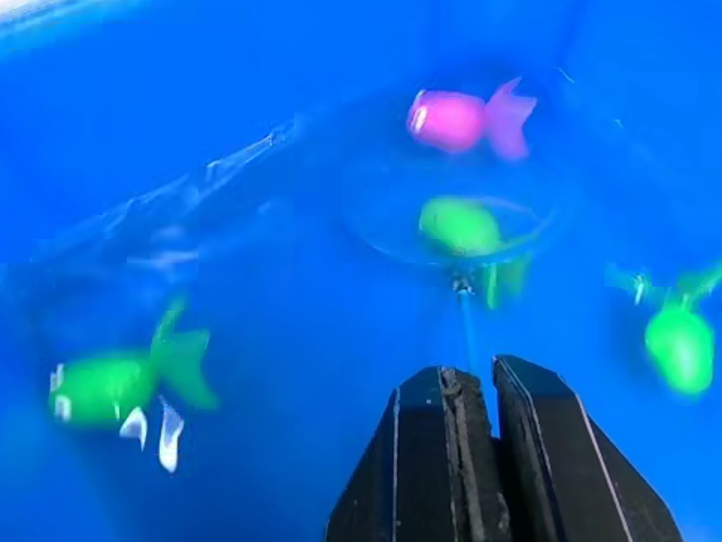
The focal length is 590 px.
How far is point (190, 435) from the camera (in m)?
0.139
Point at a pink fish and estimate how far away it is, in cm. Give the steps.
Pixel: (469, 120)
Opposite edges: (411, 106), (523, 120)
Span in pixels = √((523 - 411)² + (120 - 106)²) = 113 px
True span ≈ 3.5 cm
Distance from the camera = focal length · true span / span in pixels = 590 · 3.5 / 113 = 18.3 cm
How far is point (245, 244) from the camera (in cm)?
16.6
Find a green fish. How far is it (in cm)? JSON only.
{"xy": [458, 223], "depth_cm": 16.7}
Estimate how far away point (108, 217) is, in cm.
16.1
